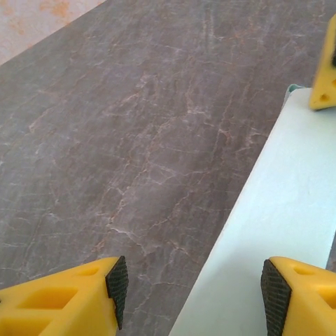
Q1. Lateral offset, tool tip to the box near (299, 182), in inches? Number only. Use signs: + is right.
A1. 1.8

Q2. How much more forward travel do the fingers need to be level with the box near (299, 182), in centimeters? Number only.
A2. 3.6

